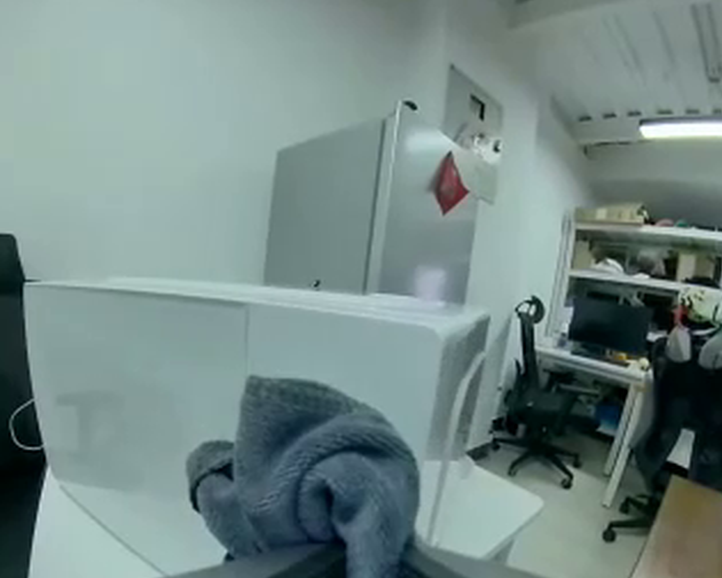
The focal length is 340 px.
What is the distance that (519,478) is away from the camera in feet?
5.86

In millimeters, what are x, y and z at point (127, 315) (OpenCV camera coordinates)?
(-157, 11, 211)

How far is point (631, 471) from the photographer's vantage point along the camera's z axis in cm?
183.0

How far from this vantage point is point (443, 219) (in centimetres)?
107.0

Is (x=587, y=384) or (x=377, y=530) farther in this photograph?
(x=587, y=384)

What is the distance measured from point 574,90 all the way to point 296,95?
2458 millimetres

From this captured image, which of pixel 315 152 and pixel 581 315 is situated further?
pixel 581 315

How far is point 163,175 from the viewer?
1.13 metres

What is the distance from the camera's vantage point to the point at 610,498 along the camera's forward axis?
4.734 ft

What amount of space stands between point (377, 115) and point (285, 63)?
1.580 feet

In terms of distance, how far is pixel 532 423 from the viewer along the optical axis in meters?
1.86

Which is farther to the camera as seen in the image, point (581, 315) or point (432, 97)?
point (581, 315)

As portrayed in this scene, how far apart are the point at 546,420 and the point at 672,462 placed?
0.82 m

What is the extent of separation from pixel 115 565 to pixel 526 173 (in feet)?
7.89

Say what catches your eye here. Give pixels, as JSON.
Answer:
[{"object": "gray cloth", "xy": [246, 400]}]

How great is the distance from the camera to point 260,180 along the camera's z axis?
1.33 meters

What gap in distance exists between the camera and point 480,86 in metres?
1.71

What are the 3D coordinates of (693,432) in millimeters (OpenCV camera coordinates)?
(1369, 504, 982)
